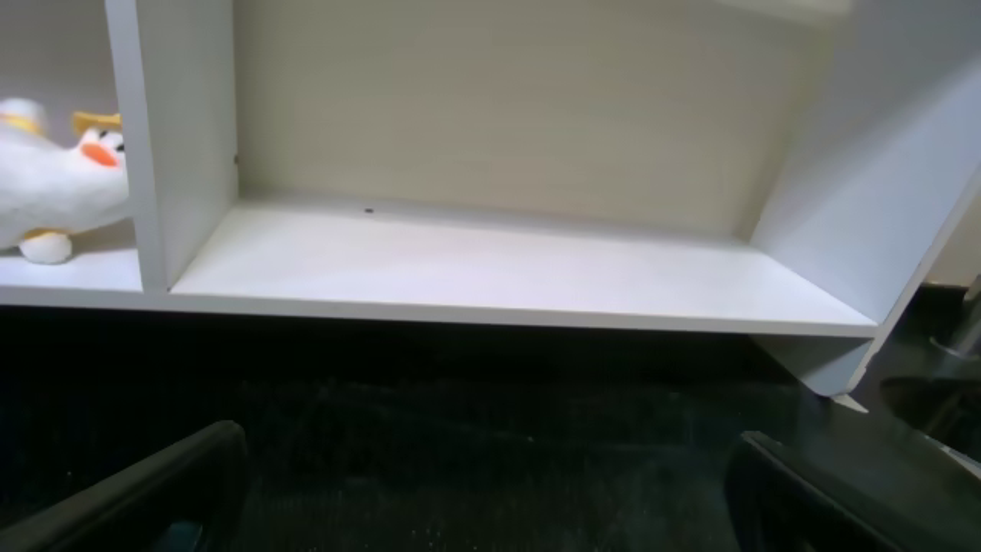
**Is the plush on the left or right of the gripper as seen in the photo?
1: right
2: left**
2

**How far should the end effector advance along its axis to be level with the plush?
1: 6.7 cm
2: 20.2 cm
3: 9.7 cm
4: 14.0 cm**
2

